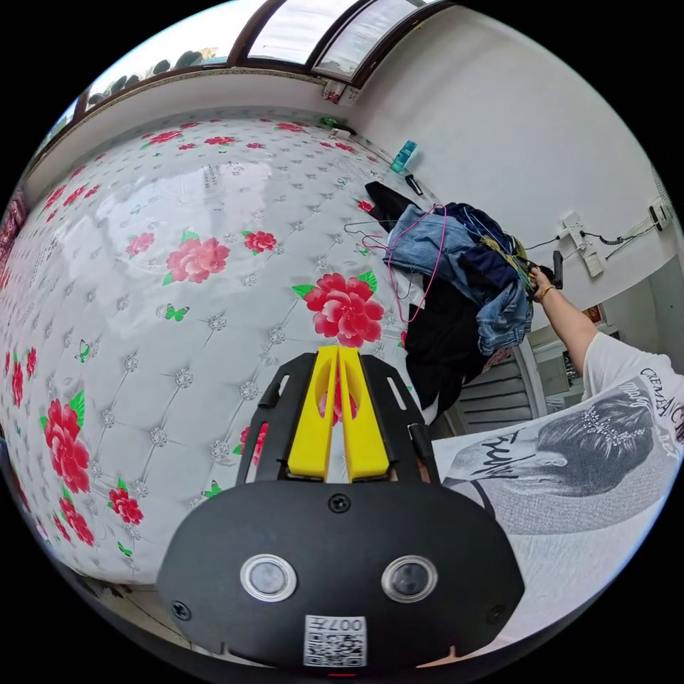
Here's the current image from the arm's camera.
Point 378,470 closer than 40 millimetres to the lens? no
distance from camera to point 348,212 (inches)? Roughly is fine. Looks like 23 inches.
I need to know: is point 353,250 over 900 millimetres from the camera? no
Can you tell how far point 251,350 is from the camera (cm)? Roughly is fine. It's 34 centimetres away.
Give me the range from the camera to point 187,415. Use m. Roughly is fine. It's 0.26 metres away.
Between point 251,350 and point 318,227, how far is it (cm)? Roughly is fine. Best guess: 40 centimetres.
